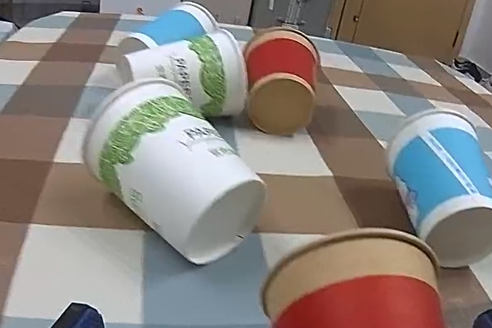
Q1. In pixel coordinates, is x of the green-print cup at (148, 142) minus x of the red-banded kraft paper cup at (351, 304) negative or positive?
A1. Negative.

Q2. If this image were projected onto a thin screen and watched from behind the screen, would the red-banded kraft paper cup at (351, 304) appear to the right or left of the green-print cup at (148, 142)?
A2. Left.

